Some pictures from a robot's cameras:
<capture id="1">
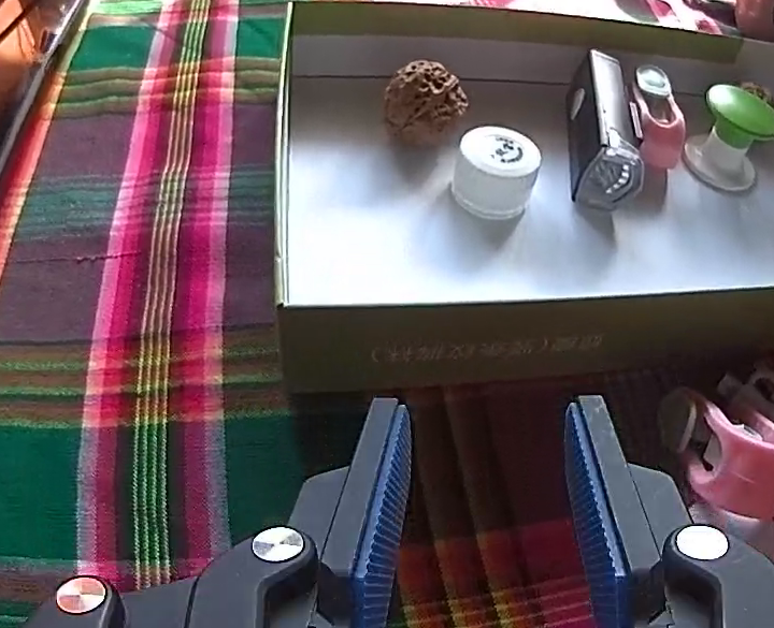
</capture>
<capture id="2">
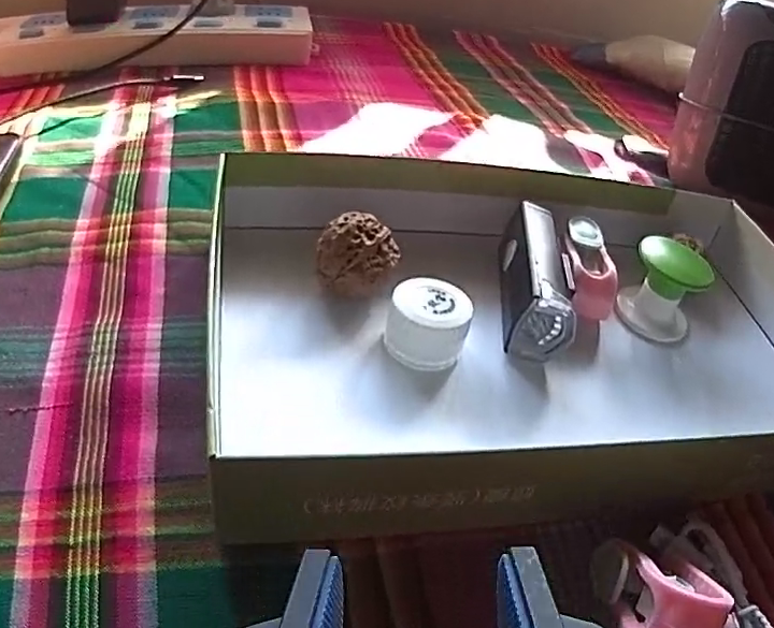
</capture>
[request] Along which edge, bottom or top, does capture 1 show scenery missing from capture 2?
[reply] bottom
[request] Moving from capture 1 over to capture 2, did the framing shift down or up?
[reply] up
